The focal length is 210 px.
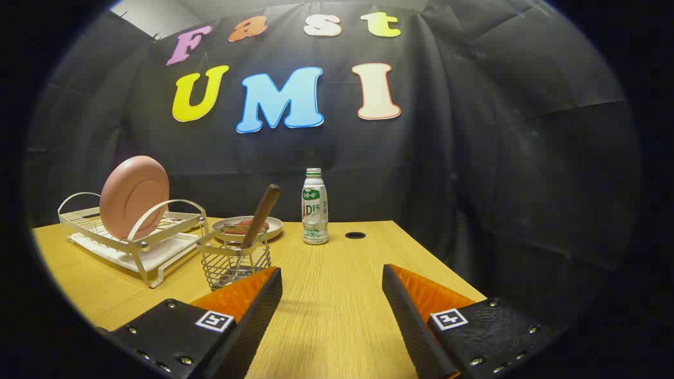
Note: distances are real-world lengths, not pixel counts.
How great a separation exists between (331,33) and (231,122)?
65.5cm

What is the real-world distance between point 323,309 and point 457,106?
0.855 meters

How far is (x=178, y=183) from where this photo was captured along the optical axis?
72.7 cm

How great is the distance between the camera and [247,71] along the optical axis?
0.723 metres

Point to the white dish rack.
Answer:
[136,244]

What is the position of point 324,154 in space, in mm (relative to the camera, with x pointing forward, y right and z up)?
(727, -45, 139)

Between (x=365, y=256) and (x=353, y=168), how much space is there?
0.422 m

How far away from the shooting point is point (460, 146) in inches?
26.84

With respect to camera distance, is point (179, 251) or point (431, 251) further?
point (431, 251)

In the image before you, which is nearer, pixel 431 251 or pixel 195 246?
pixel 195 246

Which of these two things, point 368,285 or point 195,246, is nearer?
point 368,285

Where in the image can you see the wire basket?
(234, 263)

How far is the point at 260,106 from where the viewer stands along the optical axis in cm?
72.7

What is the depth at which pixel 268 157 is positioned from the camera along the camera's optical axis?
733 mm

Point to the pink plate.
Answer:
(134, 196)

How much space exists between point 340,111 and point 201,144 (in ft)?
1.907

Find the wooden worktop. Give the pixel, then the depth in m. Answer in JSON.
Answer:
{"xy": [329, 325], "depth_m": 0.168}

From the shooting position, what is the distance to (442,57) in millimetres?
688

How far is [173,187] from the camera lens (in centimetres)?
72.6

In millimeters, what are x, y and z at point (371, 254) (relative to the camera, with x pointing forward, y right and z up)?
(378, 66, -140)

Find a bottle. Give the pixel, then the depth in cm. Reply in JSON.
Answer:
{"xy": [315, 207], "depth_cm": 46.3}

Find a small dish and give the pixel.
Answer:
[273,226]

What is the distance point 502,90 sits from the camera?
1.512 ft
